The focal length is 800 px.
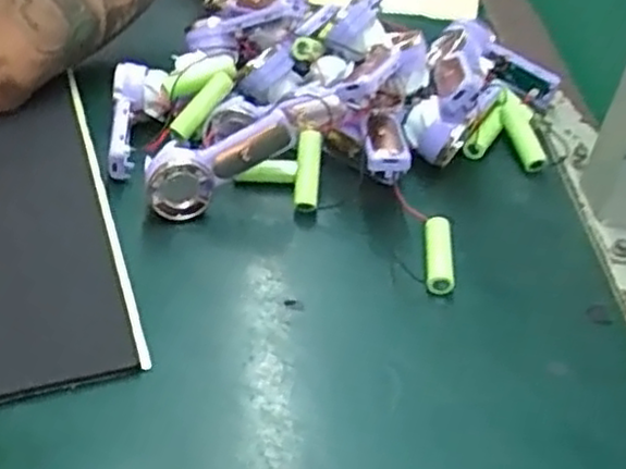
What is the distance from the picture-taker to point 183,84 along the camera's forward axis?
1.690 feet

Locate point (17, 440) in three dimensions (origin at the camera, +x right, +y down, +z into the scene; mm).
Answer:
(-136, 95, 358)

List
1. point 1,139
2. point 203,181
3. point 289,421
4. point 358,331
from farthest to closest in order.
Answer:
1. point 1,139
2. point 203,181
3. point 358,331
4. point 289,421

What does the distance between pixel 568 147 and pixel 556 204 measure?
58 millimetres

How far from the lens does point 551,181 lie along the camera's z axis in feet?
1.76

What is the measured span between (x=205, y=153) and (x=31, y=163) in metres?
0.12

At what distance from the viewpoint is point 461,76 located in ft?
1.63

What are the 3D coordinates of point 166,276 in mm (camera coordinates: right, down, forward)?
(-81, 23, 437)

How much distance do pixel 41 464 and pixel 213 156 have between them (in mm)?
205

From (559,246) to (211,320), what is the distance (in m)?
0.21

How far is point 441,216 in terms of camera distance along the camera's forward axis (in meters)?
0.48

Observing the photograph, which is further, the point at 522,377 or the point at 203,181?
the point at 203,181

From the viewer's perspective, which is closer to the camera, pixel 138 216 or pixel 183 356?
pixel 183 356

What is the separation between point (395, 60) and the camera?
0.51 meters

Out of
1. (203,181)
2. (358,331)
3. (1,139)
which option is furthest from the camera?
(1,139)

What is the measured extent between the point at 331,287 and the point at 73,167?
7.43 inches

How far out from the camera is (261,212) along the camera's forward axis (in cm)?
49.7

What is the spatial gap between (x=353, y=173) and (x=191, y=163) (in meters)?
0.12

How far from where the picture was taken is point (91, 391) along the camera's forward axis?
0.39m

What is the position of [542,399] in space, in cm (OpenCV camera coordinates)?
(11.2, 8.1, 40.1)

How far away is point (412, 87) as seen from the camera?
20.86 inches

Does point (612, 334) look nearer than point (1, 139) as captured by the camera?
Yes

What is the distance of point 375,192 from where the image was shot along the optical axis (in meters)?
0.52
